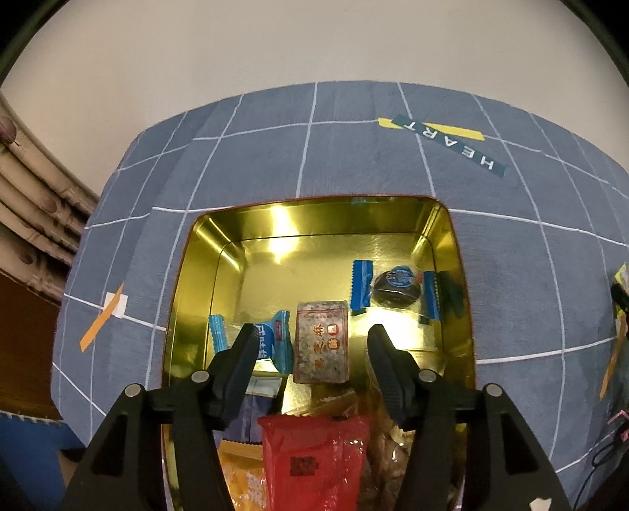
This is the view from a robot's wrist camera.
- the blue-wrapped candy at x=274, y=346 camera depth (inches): 6
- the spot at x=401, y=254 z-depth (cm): 18
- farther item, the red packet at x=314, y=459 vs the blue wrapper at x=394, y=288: blue wrapper
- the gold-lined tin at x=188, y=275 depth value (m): 0.15
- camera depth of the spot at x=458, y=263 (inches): 5
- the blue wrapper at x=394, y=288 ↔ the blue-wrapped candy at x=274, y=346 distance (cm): 9
